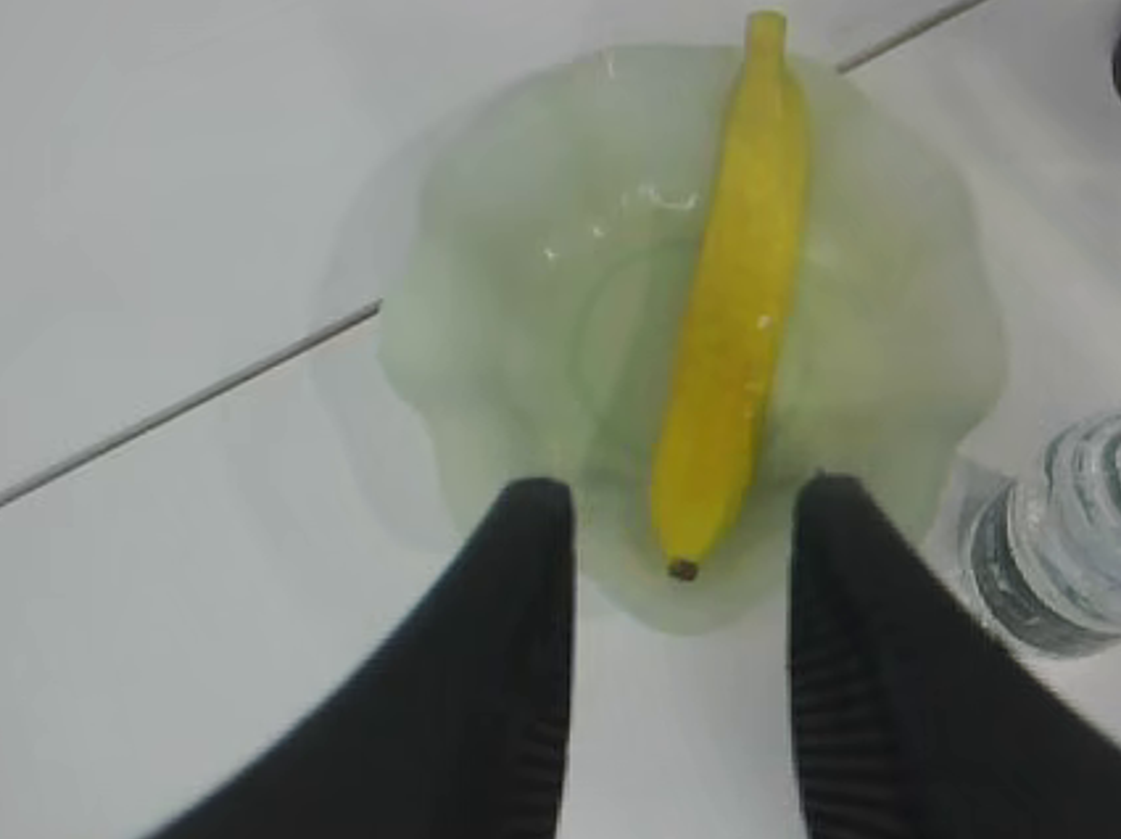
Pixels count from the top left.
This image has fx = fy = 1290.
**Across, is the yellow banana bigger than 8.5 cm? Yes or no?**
no

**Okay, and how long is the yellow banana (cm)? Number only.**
18.5

